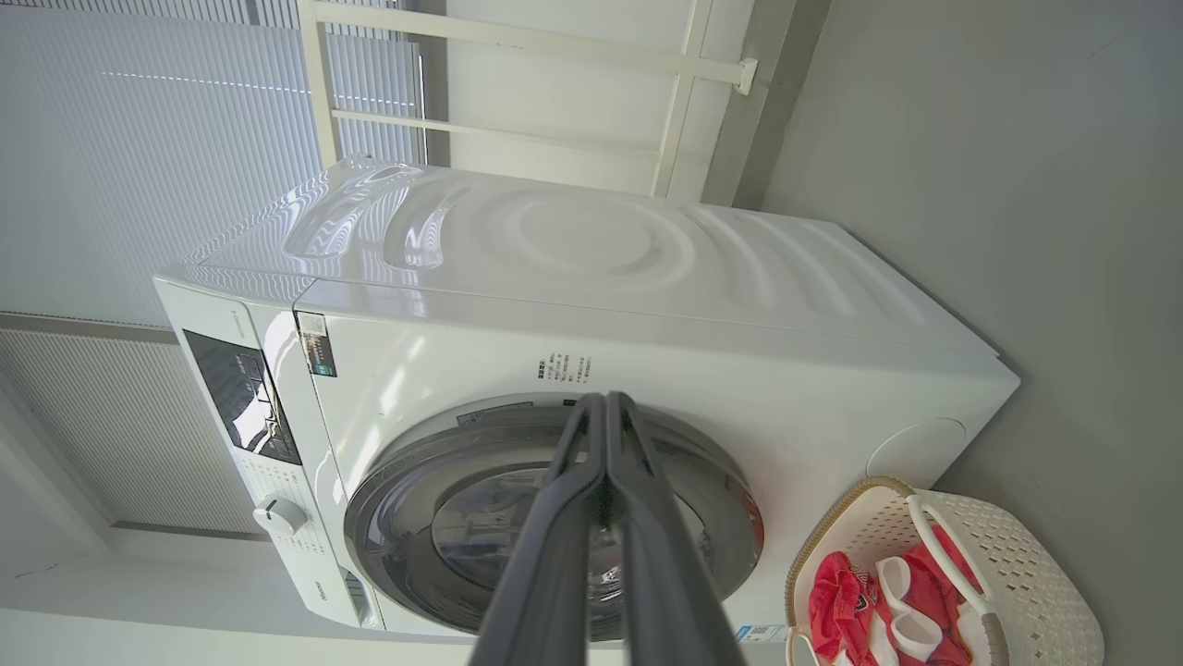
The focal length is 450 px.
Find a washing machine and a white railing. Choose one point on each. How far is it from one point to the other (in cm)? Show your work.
Washing machine: at (404, 317), depth ≈ 40.7 cm
White railing: at (688, 66), depth ≈ 109.5 cm
Difference in the image plane ≈ 80.0 cm
Depth difference = 109.5 - 40.7 = 68.8 cm
Straight-line distance = sqrt(difference in the image plane^2 + depth difference^2) = sqrt(80.0^2 + 68.8^2) = 105.5 cm
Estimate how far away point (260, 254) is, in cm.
46.0
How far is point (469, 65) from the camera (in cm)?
117.6
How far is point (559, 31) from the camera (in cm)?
112.8
